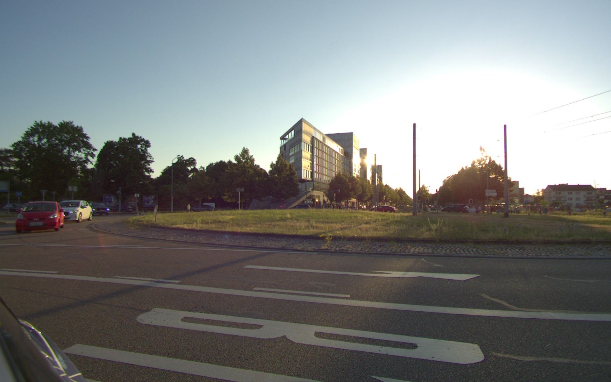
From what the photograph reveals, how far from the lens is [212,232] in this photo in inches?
508

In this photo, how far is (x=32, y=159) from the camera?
7134 centimetres

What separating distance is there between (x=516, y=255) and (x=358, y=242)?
13.7ft

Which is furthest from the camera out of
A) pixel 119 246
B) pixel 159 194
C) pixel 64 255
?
pixel 159 194

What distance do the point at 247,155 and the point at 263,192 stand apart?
29.1 ft

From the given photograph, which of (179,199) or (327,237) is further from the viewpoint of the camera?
(179,199)

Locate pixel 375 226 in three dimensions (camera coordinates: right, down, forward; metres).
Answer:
(3.39, 1.61, 14.53)

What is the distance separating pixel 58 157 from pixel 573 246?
87.0 m

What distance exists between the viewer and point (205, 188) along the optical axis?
62.1 metres

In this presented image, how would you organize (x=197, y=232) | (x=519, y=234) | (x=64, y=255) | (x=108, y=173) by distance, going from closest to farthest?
(x=64, y=255), (x=519, y=234), (x=197, y=232), (x=108, y=173)

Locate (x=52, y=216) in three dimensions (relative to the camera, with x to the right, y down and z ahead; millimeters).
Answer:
(-12049, 1246, 15371)

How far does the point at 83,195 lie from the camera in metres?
64.4

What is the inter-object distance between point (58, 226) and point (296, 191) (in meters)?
57.0

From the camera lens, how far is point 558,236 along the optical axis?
10448 millimetres

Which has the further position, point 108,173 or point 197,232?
point 108,173

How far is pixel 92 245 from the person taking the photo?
10.2m

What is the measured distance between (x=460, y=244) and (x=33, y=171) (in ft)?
284

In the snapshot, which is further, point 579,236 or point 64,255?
point 579,236

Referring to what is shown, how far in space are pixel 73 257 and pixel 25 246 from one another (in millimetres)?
3547

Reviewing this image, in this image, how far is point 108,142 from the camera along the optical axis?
224 ft

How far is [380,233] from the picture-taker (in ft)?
37.8

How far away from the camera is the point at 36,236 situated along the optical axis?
12.9 meters

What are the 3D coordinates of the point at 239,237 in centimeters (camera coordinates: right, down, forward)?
(-223, 166, 1148)
